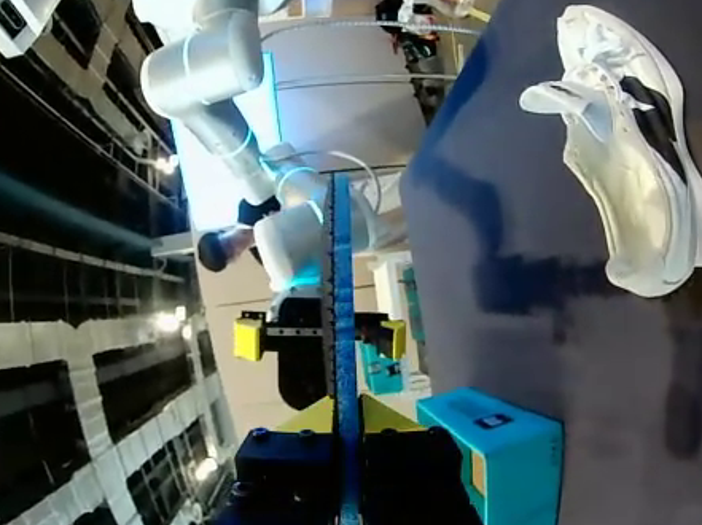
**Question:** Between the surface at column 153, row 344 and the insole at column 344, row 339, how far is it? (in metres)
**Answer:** ~6.28 m

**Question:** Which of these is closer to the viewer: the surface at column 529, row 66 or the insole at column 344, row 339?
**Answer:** the insole at column 344, row 339

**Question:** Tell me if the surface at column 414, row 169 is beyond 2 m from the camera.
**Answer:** no

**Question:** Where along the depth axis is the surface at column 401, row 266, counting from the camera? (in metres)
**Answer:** ~1.82 m

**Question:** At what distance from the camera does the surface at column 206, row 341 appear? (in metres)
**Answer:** ~6.13 m

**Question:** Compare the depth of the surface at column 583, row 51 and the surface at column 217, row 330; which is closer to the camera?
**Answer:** the surface at column 583, row 51

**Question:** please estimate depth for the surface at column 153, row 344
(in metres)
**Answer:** ~5.11 m

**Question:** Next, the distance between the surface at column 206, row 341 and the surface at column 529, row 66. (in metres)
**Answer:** ~6.81 m

